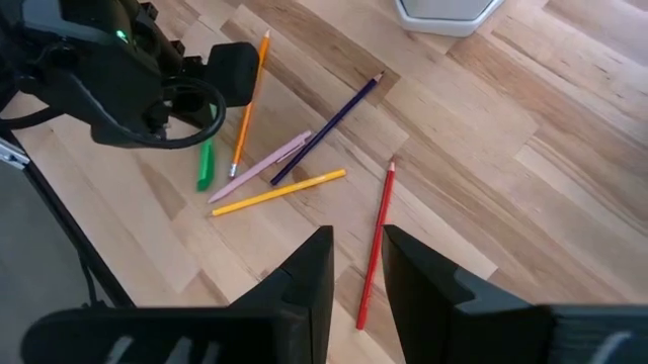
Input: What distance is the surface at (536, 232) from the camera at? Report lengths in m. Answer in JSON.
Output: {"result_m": 0.298}
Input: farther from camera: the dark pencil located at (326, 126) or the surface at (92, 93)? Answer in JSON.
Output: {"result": "dark pencil located at (326, 126)"}
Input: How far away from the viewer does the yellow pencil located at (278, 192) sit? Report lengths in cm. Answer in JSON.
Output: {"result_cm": 36.1}
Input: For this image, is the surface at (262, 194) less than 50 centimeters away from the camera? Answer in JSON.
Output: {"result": true}
